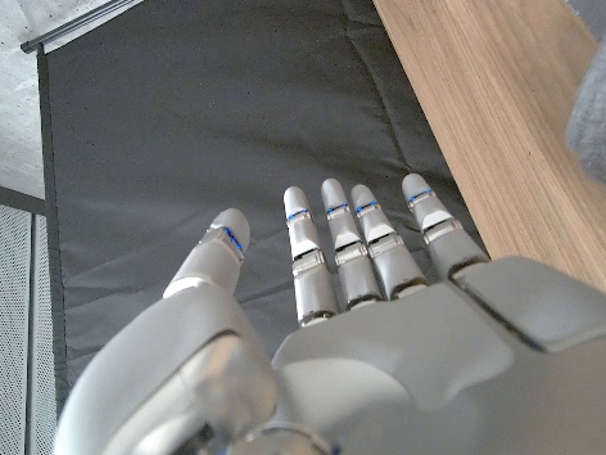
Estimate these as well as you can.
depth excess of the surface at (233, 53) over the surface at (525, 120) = 37 centimeters
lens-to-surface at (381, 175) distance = 45 centimeters
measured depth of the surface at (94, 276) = 61 centimeters
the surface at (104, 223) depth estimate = 63 centimeters
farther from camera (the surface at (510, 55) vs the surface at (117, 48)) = the surface at (117, 48)
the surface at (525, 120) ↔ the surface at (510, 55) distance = 5 centimeters
